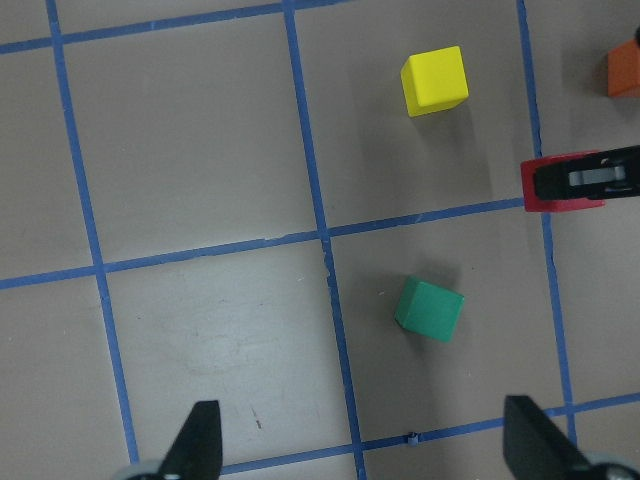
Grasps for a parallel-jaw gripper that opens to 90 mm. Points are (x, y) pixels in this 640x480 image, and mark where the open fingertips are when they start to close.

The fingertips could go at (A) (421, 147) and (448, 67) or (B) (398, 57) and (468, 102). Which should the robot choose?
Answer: B

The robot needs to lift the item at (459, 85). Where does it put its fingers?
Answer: [[418, 45], [450, 125]]

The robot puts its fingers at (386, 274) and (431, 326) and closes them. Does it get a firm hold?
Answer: No

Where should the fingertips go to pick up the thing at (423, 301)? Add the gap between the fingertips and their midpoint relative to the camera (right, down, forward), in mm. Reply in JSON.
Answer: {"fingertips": [[425, 347], [429, 265]], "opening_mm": 86, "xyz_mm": [108, 67, 478]}

